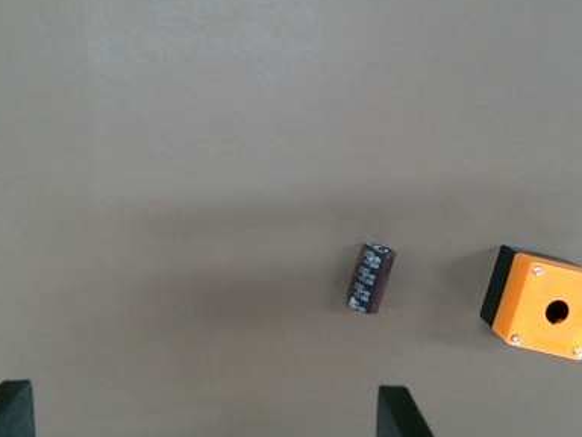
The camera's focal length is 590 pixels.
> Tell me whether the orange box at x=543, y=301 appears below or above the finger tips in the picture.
above
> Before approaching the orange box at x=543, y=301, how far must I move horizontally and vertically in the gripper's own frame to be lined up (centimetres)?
right 26.8 centimetres, down 7.9 centimetres
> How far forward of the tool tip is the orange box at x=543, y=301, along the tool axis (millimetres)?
330 millimetres
